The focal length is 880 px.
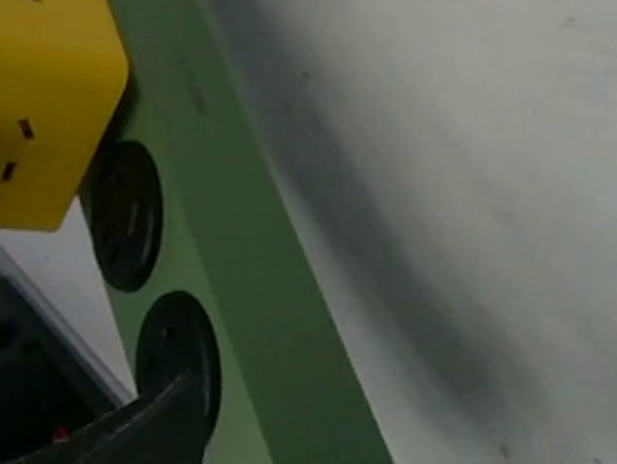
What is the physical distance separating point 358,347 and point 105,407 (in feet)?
0.80

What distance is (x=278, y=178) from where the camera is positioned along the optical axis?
11.36 inches

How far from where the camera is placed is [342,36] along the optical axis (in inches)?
9.73

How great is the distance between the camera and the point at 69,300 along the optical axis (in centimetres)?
50.3

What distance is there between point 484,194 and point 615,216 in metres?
0.04

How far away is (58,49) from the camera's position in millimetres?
205

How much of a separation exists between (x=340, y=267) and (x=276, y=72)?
0.212ft

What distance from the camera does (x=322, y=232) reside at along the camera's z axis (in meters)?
0.27

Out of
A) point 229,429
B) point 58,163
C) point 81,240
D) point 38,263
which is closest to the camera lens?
point 229,429

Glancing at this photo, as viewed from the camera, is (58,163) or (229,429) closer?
(229,429)

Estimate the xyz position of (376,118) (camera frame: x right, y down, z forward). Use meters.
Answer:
(0.019, -0.030, 0.239)

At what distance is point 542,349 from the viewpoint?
0.649ft

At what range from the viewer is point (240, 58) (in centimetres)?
29.6

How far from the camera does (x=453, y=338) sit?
22.5 centimetres

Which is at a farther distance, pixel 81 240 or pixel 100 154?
pixel 81 240

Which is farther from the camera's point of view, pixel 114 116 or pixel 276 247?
pixel 114 116

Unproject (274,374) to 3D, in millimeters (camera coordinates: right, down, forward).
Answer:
(-7, 29, 181)

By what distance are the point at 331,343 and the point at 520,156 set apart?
6.0cm

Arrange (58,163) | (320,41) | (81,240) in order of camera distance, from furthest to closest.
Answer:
(81,240), (320,41), (58,163)

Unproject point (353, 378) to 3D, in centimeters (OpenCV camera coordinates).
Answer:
(1.0, 3.1, 18.5)

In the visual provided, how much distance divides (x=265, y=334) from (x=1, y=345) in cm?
42.1

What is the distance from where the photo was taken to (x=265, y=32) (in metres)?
0.28

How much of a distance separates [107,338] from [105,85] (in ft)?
0.89
